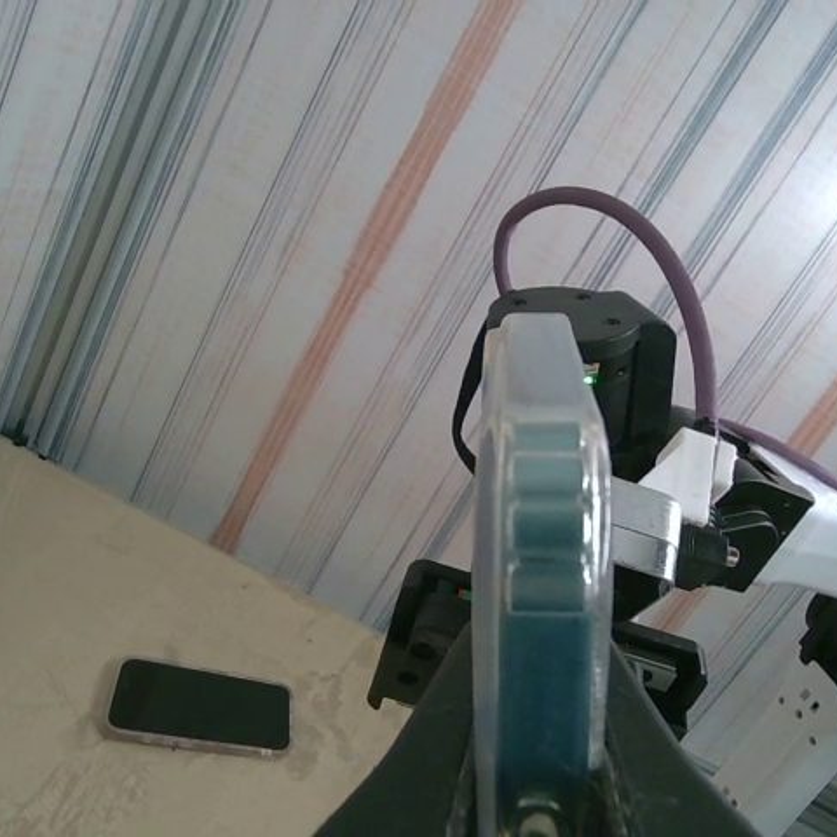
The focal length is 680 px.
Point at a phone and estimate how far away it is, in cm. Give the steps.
Pixel: (164, 705)
Opposite edges: (112, 695), (289, 725)
Size in pixels = √((289 − 112)² + (725 − 695)²) = 180 px
Real size ≈ 14.5 cm
Depth = focal length × real size / size in pixels = 680 × 14.5 / 180 = 54.8 cm
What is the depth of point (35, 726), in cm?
49.4
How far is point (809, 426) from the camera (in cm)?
77.4
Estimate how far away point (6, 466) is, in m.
0.693
